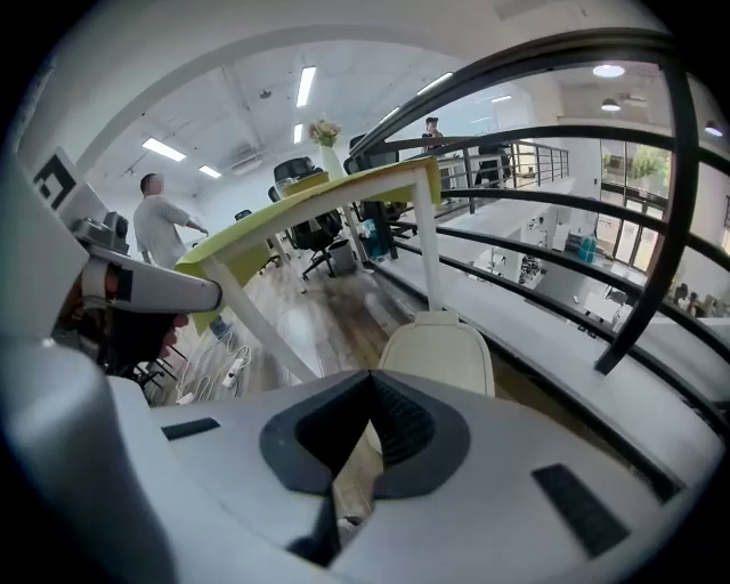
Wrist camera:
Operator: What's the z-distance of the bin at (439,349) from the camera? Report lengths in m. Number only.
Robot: 0.32
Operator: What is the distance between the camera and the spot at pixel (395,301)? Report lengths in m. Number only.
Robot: 1.13
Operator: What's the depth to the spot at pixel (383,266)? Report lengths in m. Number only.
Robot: 1.39
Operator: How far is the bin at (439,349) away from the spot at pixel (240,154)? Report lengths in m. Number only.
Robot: 6.48
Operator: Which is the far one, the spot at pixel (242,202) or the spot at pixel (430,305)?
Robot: spot at pixel (242,202)
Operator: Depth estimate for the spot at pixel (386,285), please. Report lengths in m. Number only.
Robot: 1.32
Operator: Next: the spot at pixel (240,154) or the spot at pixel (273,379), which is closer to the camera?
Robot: spot at pixel (273,379)
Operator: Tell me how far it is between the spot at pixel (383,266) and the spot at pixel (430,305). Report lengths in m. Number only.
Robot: 0.65
